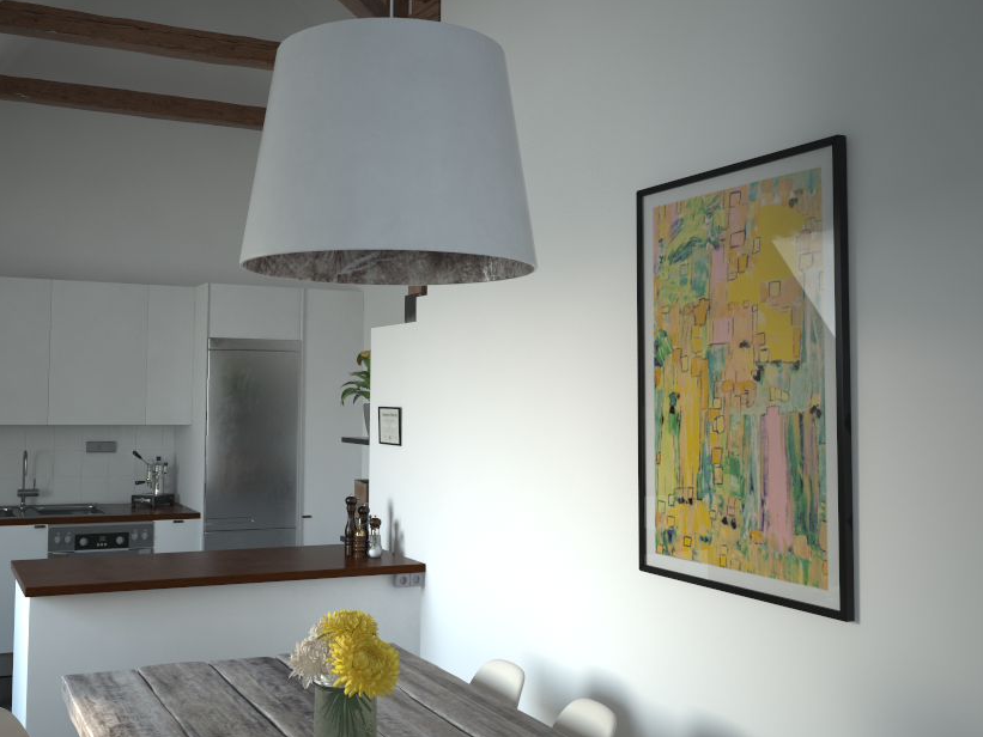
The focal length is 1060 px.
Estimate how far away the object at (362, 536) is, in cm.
489.5
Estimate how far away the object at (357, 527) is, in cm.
497.8
